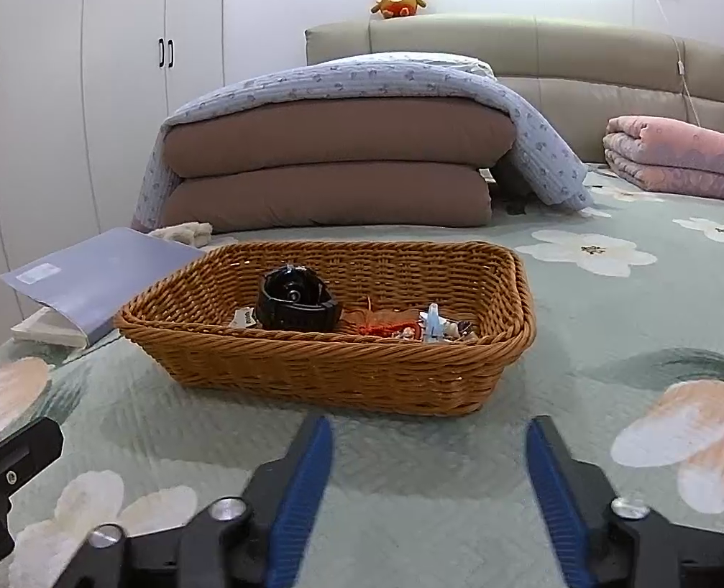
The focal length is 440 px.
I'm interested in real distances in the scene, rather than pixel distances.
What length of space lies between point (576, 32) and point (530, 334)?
1728mm

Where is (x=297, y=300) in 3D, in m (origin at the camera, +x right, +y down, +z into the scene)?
(-0.051, 0.005, 0.348)

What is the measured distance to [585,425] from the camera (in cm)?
23.1

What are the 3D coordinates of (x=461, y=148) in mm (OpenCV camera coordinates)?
(156, -239, 680)

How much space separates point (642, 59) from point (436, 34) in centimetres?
84.7

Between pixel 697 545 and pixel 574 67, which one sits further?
pixel 574 67

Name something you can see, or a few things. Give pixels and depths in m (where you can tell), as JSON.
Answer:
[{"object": "black watch", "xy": [295, 300]}, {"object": "pink blanket", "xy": [699, 159], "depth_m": 0.940}, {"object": "brown wicker basket", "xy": [318, 368], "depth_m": 0.255}]

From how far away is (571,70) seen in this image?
1.435 m

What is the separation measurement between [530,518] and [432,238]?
0.495 metres

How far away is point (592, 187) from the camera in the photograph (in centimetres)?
105.6

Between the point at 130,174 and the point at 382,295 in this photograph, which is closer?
the point at 382,295

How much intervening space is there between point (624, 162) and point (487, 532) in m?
1.377

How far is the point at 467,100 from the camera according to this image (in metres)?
0.663

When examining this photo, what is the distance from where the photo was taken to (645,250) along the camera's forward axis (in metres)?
0.528

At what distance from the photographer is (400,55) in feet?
3.872

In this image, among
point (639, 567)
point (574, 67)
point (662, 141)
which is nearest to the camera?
point (639, 567)

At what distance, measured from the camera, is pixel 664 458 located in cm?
19.1

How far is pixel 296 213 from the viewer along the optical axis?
736 millimetres
